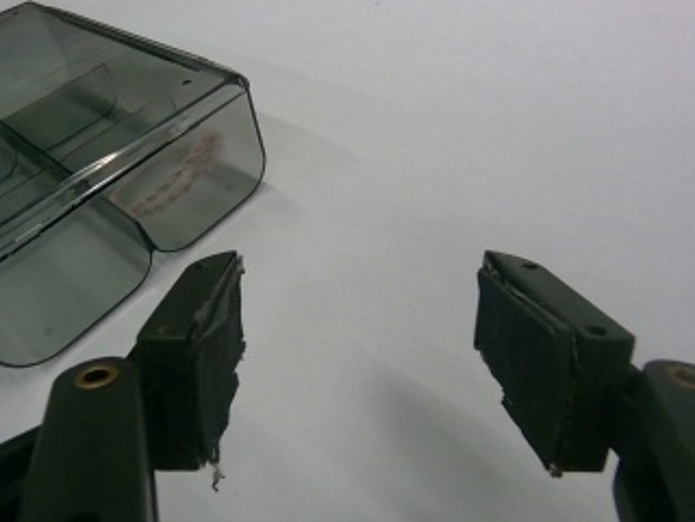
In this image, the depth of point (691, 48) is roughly 23.5 centimetres.
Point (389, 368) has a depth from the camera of 14.5 centimetres.
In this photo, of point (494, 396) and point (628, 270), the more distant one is point (628, 270).
